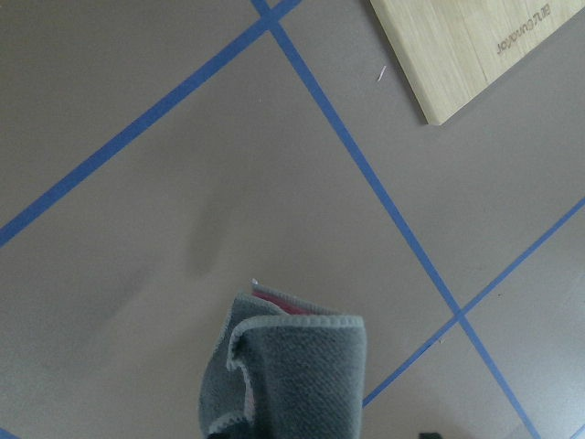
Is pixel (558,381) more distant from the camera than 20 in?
Yes
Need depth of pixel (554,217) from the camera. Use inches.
20.3 in
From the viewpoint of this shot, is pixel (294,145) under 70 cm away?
Yes
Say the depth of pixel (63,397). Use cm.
36.9 cm
